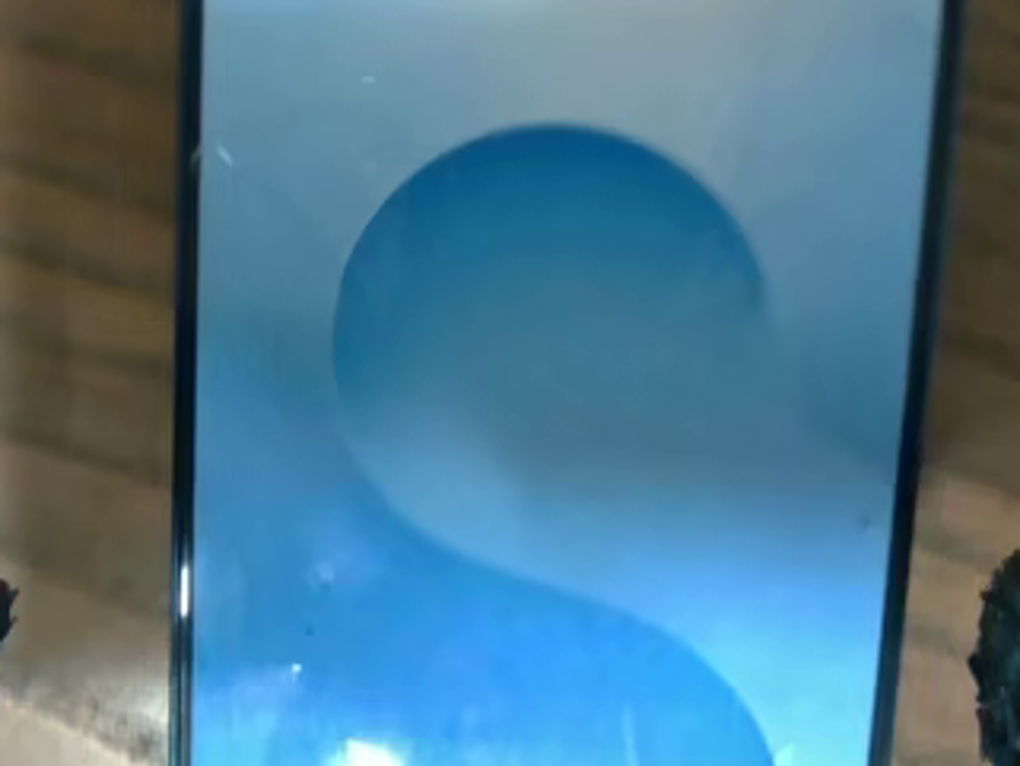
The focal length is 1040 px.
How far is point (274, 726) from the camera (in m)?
0.108
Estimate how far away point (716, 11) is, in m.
0.101
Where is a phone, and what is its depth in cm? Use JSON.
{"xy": [570, 49], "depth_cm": 10.1}
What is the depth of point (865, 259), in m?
0.104
